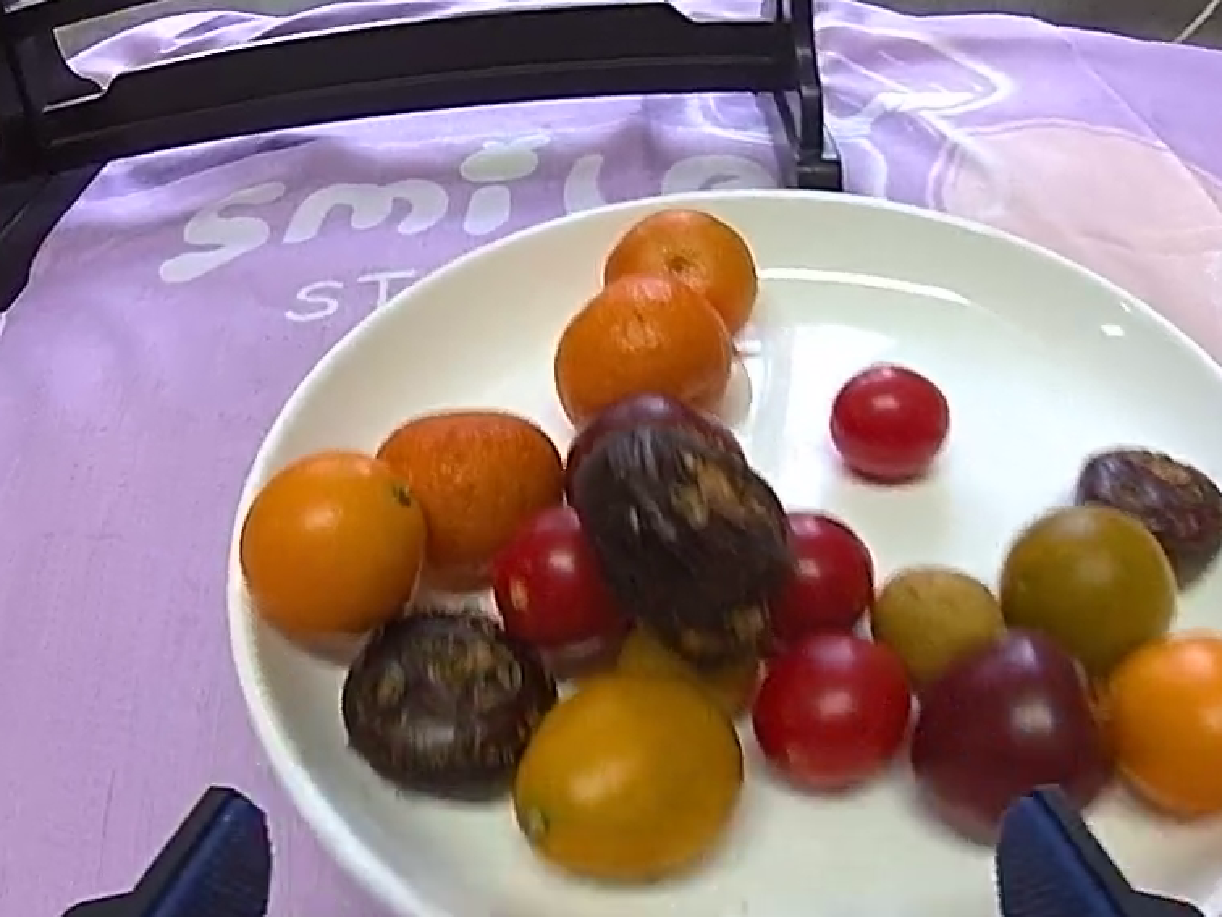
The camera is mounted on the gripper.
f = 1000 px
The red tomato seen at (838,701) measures 3.0 cm across.
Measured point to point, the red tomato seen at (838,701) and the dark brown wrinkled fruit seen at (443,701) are 7.3 cm apart.
